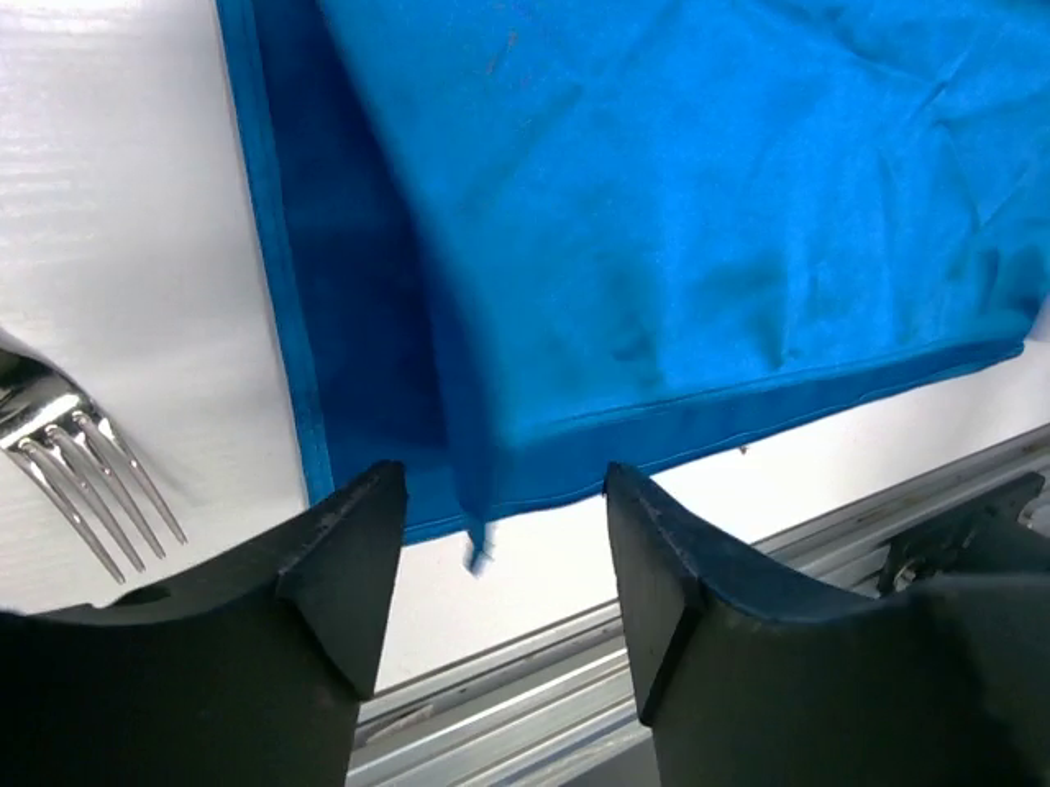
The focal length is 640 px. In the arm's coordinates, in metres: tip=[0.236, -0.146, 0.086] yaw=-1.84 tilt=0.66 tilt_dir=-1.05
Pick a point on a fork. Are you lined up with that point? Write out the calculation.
Fork: at (82, 468)
Where the gripper would land if it went straight down: (397, 363)
Offset right in the image ≈ -0.093 m
Offset up in the image ≈ -0.012 m
Image right, in the arm's axes = (cos(yaw), sin(yaw)) = (cos(-1.84), sin(-1.84)) = (-0.266, -0.964)
Image up, in the arm's axes = (-sin(yaw), cos(yaw)) = (0.964, -0.266)
Move = offset right × image right + offset up × image up = -0.093 × (-0.266, -0.964) + (-0.012) × (0.964, -0.266) = (0.013, 0.093) m
Goal = tip + move = (0.236, -0.146) + (0.013, 0.093) = (0.249, -0.053) m
Length of the move = √(0.013² + 0.093²) = 0.094 m
Lined up (within 0.02 m)? 0.094 ≥ 0.02, so no
